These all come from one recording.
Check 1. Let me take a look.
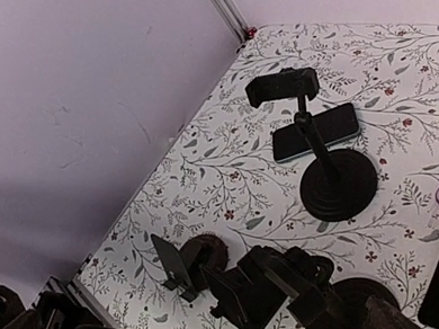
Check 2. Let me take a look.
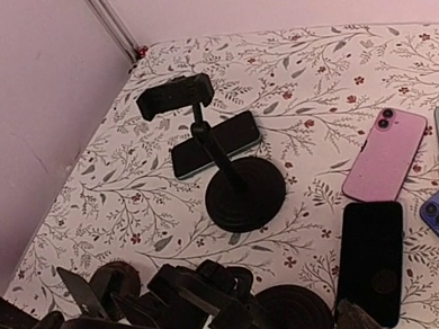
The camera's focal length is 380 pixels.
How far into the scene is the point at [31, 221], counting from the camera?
28.5 in

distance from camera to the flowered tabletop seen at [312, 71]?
23.9 in

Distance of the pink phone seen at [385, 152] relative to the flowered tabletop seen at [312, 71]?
8.2 in

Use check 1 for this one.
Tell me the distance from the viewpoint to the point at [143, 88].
31.2 in

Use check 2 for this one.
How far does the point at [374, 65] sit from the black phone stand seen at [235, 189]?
11.6 in

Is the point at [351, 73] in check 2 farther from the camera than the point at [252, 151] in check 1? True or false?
false

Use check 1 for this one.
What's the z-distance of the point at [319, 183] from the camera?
20.7 in

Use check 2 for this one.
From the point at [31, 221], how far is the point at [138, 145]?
11.4 in

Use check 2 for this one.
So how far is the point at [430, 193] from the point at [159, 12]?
25.4 in

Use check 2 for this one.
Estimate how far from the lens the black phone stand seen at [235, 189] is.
19.8 in

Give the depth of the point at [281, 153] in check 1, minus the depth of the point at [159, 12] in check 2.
-6.8 in

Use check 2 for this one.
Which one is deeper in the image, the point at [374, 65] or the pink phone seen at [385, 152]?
the point at [374, 65]

